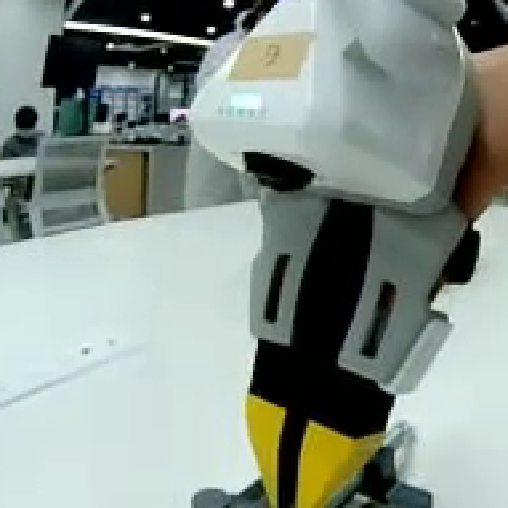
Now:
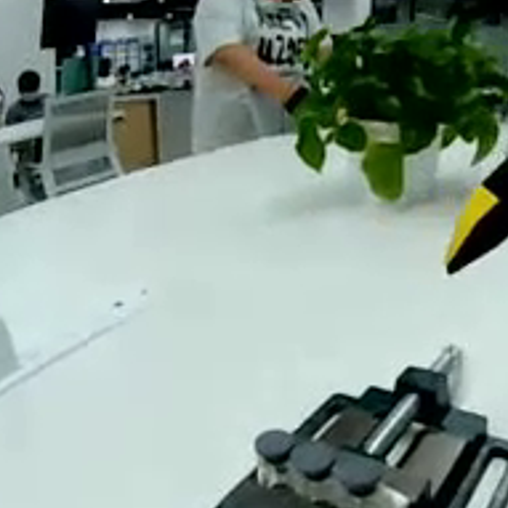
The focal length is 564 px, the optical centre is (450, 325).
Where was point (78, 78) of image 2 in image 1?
[75, 120]
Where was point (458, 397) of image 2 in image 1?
[404, 472]
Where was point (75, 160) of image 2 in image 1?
[64, 204]
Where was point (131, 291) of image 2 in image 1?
[100, 339]
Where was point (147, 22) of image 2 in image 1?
[148, 72]
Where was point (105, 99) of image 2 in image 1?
[99, 145]
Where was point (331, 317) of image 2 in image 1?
hidden
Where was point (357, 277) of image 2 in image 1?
hidden
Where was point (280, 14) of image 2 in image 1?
hidden
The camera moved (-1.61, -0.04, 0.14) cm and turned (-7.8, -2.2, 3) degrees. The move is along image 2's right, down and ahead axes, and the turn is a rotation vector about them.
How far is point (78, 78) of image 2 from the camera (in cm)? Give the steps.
In image 1: (75, 120)
Lens distortion: too large to triangulate
Depth ≈ 305.7 cm
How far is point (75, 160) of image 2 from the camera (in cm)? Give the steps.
In image 1: (64, 204)
Lens distortion: too large to triangulate
Depth ≈ 260.6 cm
